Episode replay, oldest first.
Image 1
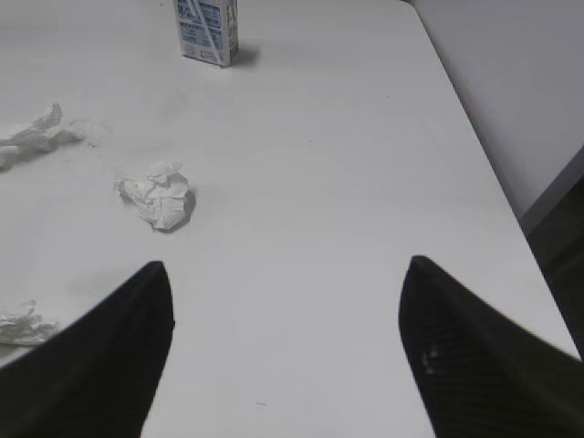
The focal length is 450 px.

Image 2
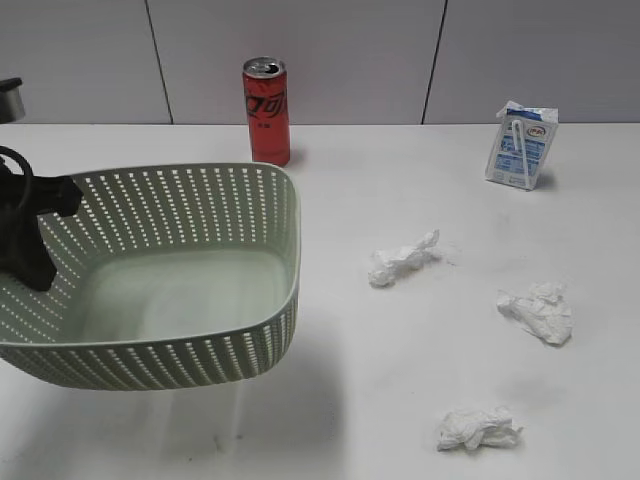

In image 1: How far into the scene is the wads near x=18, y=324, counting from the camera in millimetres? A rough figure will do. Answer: 306 millimetres
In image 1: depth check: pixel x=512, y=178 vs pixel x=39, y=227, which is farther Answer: pixel x=512, y=178
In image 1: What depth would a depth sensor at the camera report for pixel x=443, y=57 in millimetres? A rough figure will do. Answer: 594 millimetres
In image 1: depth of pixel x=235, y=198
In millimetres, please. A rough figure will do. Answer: 413 millimetres
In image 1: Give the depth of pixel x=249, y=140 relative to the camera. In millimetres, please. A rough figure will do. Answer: 458 millimetres
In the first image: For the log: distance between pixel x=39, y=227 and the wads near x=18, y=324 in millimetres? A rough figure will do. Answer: 100 millimetres
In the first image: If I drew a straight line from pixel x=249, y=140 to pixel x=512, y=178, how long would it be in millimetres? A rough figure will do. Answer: 283 millimetres
